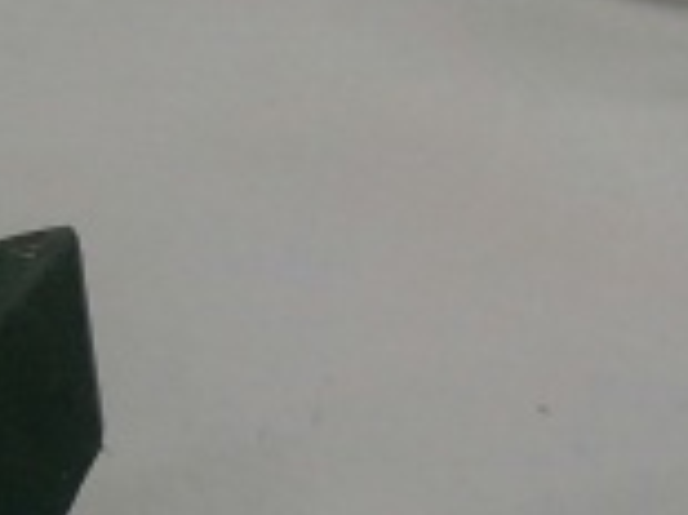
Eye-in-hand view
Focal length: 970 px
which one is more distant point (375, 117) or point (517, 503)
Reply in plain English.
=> The more distant is point (375, 117).
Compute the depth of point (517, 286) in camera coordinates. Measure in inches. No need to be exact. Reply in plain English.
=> 8 inches or so.
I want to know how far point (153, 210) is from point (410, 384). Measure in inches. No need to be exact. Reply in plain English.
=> Close to 3 inches.
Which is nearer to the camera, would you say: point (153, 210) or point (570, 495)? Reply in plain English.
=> The nearer one is point (570, 495).
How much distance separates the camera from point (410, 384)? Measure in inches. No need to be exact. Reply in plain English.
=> 7 inches or so.
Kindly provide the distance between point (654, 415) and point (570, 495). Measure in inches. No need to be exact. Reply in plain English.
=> roughly 1 inch
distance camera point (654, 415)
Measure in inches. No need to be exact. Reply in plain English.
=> Estimated at 7 inches.
